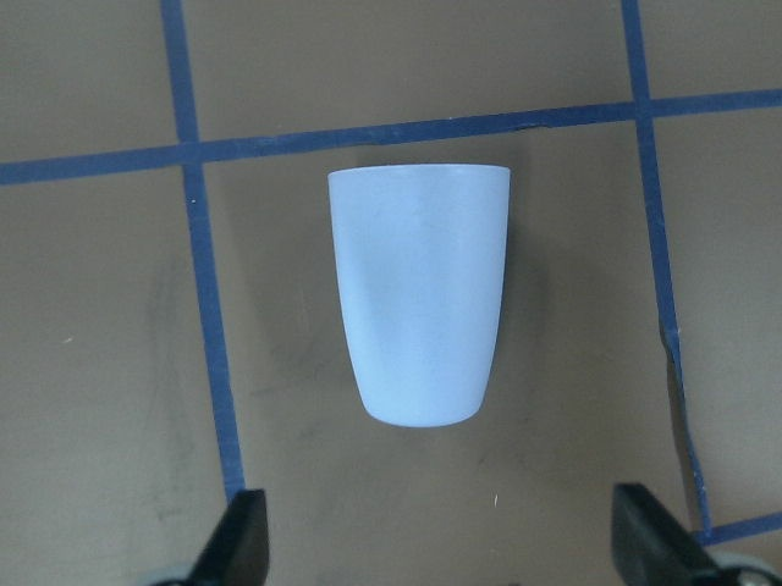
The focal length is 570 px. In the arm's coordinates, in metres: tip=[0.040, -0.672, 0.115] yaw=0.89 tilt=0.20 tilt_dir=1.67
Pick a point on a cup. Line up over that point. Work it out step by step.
Cup: pixel (419, 228)
Spot straight below the gripper: (383, 420)
Gap right in the picture ≈ 0.007 m
Gap up in the picture ≈ 0.085 m
Picture right, in the arm's axes = (cos(yaw), sin(yaw)) = (cos(0.89), sin(0.89)) = (0.629, 0.777)
Picture up, in the arm's axes = (-sin(yaw), cos(yaw)) = (-0.777, 0.629)
Move = gap right × picture right + gap up × picture up = 0.007 × (0.629, 0.777) + 0.085 × (-0.777, 0.629) = (-0.062, 0.059) m
Target = tip + move = (0.040, -0.672) + (-0.062, 0.059) = (-0.022, -0.613) m
Distance to move = √((-0.062)² + 0.059²) = 0.086 m
Already lined up (within 0.02 m)? 0.086 ≥ 0.02, so no
